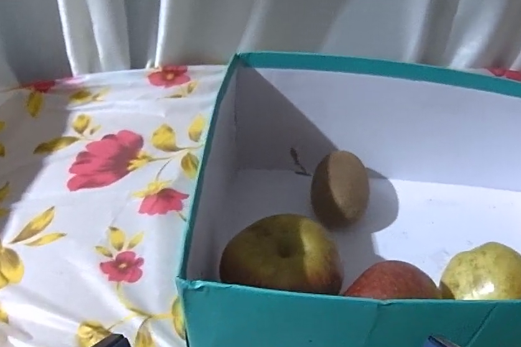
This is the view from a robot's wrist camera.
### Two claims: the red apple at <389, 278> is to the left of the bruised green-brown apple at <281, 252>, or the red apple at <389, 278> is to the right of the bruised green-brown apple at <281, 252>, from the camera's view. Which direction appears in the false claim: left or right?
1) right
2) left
2)

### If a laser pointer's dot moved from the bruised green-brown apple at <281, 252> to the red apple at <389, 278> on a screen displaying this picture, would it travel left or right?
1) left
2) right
2)

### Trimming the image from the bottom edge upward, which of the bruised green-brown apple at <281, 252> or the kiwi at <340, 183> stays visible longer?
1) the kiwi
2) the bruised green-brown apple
1)

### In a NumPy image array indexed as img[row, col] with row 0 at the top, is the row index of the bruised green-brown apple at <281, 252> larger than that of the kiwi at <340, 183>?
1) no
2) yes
2)

